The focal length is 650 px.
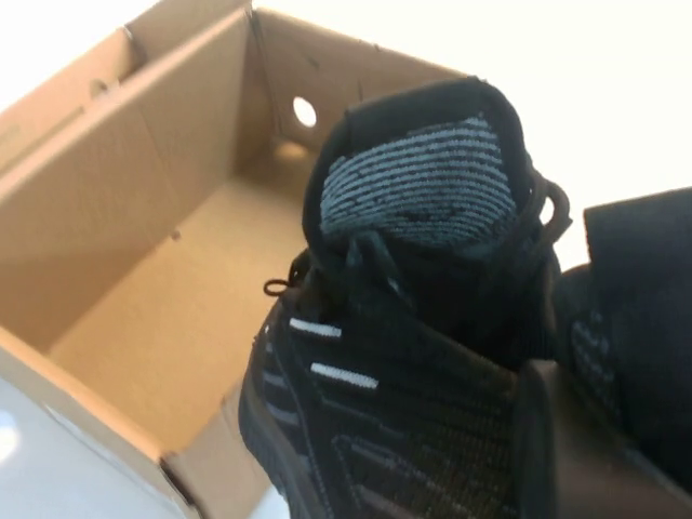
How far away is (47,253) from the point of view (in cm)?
46.0

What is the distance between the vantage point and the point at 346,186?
0.14 meters

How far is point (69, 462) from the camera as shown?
17.45 inches

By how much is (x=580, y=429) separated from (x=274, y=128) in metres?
0.57

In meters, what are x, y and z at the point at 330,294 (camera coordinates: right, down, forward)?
(-0.003, 0.005, 0.149)

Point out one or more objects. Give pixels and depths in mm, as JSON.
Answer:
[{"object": "shoe box", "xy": [130, 216], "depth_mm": 513}]

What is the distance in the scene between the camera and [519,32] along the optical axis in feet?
2.29

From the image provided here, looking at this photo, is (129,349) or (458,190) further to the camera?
(129,349)

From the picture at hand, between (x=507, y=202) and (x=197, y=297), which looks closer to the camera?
(x=507, y=202)

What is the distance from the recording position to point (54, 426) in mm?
461

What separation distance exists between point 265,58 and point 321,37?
2.82 inches

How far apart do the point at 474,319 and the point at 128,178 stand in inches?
15.75

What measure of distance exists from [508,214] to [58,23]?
25.17 inches

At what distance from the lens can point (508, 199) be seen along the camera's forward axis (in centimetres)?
14.9

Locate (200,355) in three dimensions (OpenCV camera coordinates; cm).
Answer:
(-10.4, 6.0, 48.2)

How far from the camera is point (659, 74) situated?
640 mm

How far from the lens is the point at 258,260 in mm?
534

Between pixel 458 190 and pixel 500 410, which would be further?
pixel 458 190
